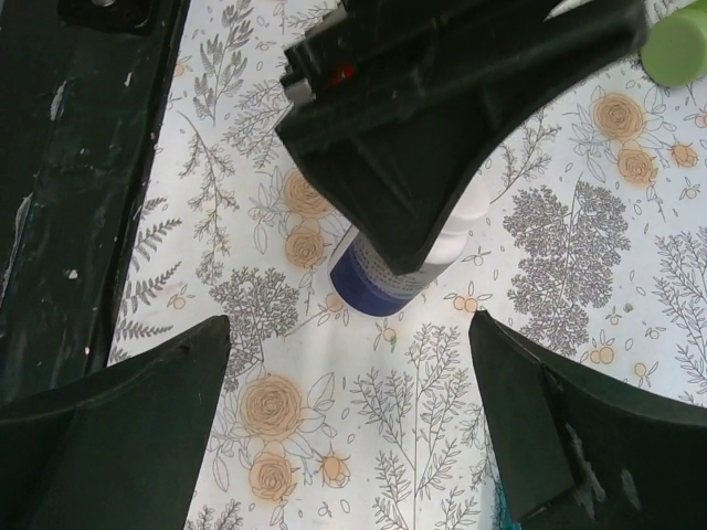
Looking through the camera, point [211, 210] is about 0.298m away.
Of point [291, 74] and point [61, 412], the lower depth value goes to point [61, 412].
Between point [284, 130] and point [211, 210], the distance is 0.183m.
Point [284, 130] appears at a camera distance of 0.132m.
Subtracting the depth of point [171, 421] from that of point [11, 225] gives 0.188m.
In the real scene, point [61, 412] and point [291, 74] are separated by 0.107m, point to point.
The picture puts point [91, 51] at a depth of 0.322m.
